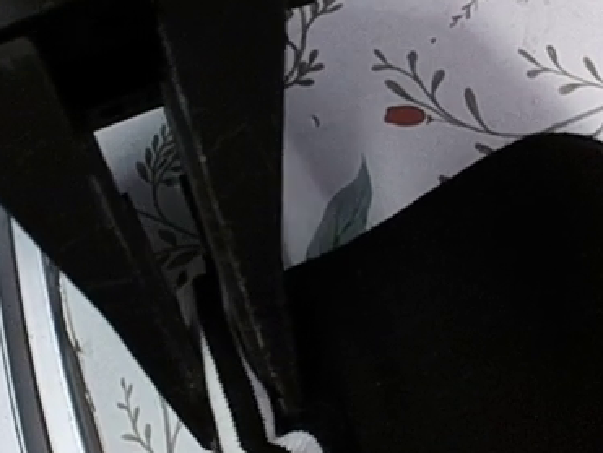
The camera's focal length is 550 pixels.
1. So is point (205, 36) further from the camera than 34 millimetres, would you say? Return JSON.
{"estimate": true}
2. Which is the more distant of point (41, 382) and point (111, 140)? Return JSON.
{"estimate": "point (111, 140)"}
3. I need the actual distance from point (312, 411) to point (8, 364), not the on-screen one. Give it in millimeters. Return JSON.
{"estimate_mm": 88}
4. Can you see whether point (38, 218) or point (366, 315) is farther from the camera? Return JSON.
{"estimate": "point (366, 315)"}
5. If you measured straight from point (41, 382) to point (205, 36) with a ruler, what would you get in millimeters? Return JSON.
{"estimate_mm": 99}
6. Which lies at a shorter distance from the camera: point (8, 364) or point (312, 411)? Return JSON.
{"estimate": "point (312, 411)"}
